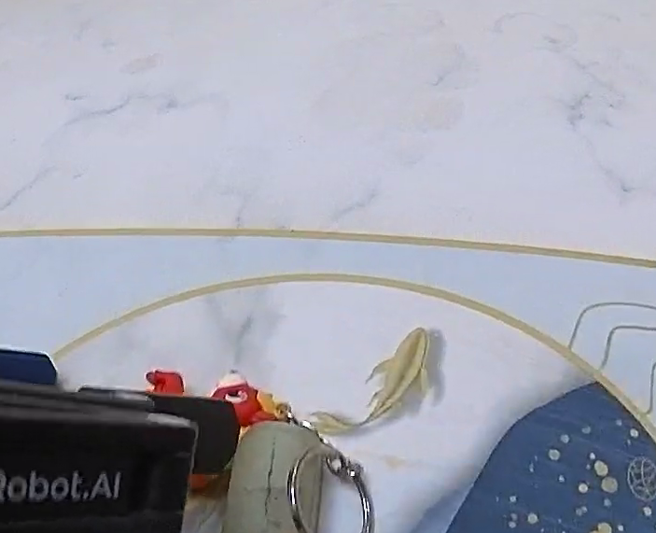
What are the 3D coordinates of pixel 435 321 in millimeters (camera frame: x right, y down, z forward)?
(34, 17, 221)

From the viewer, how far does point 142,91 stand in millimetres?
339

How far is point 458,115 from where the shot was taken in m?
0.302

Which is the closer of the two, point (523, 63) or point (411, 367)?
point (411, 367)

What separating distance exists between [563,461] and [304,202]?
5.36 inches

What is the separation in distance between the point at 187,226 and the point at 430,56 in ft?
0.524

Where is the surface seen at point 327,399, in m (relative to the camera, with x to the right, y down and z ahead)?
(0.000, 0.039, 0.203)

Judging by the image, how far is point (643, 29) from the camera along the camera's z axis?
14.26 inches

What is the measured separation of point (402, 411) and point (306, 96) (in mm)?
174

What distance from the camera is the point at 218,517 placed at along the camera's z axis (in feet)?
0.581

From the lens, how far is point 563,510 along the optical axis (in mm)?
173

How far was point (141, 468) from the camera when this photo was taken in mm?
109

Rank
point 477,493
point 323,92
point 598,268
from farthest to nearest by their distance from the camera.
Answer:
1. point 323,92
2. point 598,268
3. point 477,493

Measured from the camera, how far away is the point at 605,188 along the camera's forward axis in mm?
264

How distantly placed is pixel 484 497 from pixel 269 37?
0.275 meters

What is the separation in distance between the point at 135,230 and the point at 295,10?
0.192 meters

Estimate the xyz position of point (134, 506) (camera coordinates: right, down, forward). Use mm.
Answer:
(-32, 39, 108)

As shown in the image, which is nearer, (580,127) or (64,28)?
(580,127)

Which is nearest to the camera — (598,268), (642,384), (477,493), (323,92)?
(477,493)

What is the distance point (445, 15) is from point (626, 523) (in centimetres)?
29.2

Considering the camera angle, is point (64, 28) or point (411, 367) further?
point (64, 28)

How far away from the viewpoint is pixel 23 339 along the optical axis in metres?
0.229

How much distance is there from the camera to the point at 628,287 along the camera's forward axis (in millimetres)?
227
